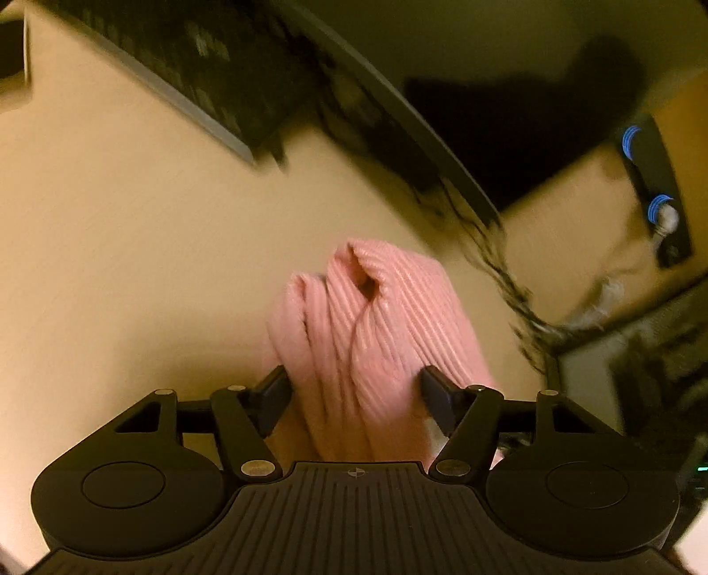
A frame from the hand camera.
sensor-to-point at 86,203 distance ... 5.4 inches.
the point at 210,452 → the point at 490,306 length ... 17.4 inches.
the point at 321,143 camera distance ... 13.3 inches.
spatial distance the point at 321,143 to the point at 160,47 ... 8.0 inches.
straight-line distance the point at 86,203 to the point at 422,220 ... 15.2 inches.
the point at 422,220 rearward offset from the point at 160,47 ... 9.9 inches.
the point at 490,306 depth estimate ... 18.8 inches.
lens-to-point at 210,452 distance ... 5.5 inches.
